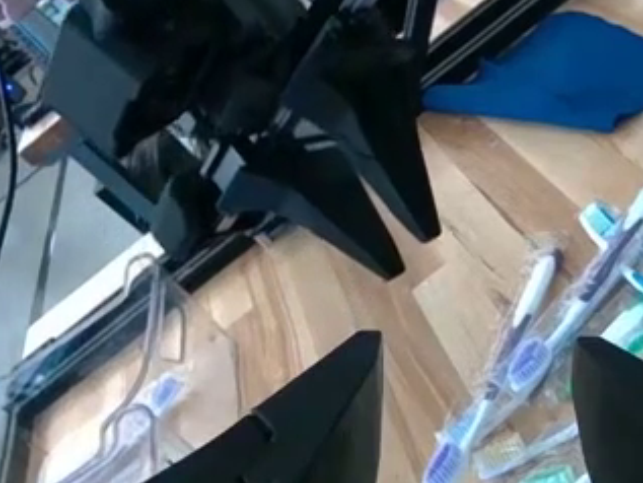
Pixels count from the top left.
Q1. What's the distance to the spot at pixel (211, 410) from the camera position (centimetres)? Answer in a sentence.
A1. It's roughly 56.4 cm from the lens.

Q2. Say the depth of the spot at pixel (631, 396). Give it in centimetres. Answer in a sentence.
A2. I'd estimate 7.7 cm.

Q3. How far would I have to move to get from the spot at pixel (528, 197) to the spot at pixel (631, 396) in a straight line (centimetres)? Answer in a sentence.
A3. It comes to 43.7 cm.

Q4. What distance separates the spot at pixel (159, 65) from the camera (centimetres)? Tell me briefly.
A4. 22.8 cm from the camera.

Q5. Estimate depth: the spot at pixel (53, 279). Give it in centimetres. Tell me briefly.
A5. 369.3 cm from the camera.

